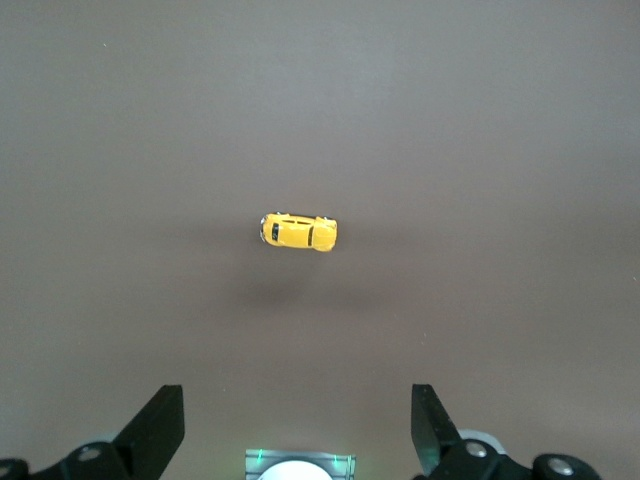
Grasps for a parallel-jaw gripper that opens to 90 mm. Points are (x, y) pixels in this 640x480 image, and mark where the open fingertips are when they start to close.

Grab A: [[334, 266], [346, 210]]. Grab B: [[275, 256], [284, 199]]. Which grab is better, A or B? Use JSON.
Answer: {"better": "B", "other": "slips"}

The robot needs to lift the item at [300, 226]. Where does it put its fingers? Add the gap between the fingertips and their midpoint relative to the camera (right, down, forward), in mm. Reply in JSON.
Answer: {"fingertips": [[296, 250], [300, 209]], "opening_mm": 61, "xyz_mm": [-35, -21, 562]}

